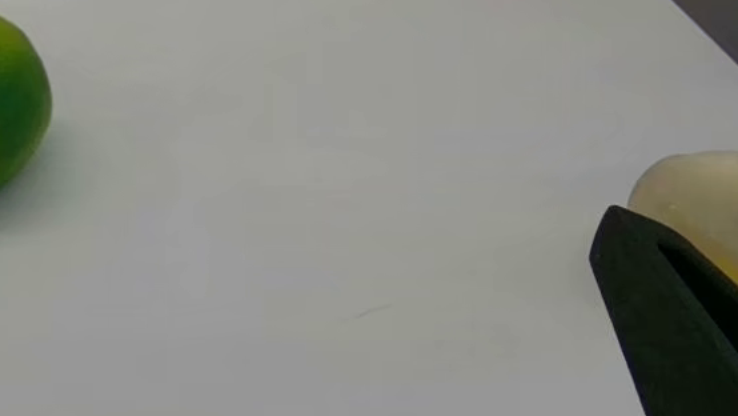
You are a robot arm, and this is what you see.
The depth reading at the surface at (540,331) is 327 millimeters.
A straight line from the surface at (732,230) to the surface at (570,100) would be 149 millimeters long.
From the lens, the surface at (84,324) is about 303 millimeters away.
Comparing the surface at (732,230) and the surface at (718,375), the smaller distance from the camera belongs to the surface at (718,375).
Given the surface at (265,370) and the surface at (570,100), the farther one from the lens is the surface at (570,100).
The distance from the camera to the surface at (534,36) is 512 millimeters.
